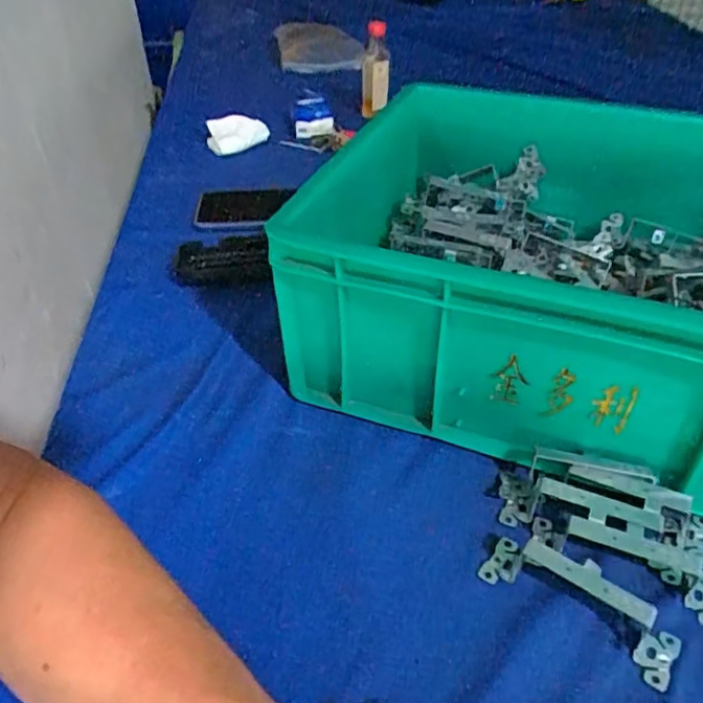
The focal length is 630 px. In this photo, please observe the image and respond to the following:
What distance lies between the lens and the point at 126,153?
4.042 ft

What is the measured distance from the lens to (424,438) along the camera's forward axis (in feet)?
1.46

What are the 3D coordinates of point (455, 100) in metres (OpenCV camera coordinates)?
(0.092, -0.222, 0.559)

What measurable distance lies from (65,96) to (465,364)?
1087 millimetres

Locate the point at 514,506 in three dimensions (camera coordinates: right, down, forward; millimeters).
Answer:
(104, 99, 401)

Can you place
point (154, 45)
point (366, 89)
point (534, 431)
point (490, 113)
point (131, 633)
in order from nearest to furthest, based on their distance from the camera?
point (131, 633) → point (534, 431) → point (490, 113) → point (366, 89) → point (154, 45)

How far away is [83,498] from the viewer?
336 mm

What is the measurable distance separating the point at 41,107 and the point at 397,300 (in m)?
1.04

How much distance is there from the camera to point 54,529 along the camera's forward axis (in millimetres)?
314

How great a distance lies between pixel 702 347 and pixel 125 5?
134.1cm

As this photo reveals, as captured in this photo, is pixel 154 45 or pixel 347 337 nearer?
pixel 347 337

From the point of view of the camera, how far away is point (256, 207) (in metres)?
0.68

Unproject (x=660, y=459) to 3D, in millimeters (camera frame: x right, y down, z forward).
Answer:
(189, 66, 386)

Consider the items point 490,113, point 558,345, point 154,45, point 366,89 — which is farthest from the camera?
point 154,45

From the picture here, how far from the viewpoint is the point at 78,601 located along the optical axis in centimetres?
29.2

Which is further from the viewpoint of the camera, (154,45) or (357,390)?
(154,45)

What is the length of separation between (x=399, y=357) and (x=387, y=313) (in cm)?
3.8

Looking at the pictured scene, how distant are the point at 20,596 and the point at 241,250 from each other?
376 mm

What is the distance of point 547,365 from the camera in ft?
1.22

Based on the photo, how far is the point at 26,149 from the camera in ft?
3.70

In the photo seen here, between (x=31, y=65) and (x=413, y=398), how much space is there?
1.05 meters

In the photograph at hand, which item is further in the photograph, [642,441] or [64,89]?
[64,89]

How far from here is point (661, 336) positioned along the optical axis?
1.073ft
